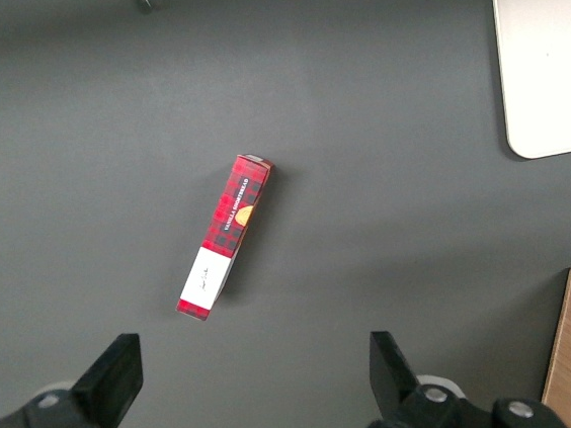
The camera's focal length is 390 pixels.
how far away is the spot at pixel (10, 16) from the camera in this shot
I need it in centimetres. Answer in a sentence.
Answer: The z-distance from the camera to the spot at pixel (10, 16) is 52.5 centimetres.
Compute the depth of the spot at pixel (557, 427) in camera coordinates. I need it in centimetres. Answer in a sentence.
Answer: The spot at pixel (557, 427) sits 8.9 centimetres from the camera.
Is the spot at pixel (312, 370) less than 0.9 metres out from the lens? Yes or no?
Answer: Yes
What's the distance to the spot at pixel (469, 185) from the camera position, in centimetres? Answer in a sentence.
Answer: From the viewpoint of this photo, the spot at pixel (469, 185) is 55.9 centimetres away.
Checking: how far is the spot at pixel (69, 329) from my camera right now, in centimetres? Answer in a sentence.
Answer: Measured from the camera, the spot at pixel (69, 329) is 60.3 centimetres away.
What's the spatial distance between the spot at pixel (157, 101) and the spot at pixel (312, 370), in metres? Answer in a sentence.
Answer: Taking depth into account, the spot at pixel (157, 101) and the spot at pixel (312, 370) are 0.462 metres apart.
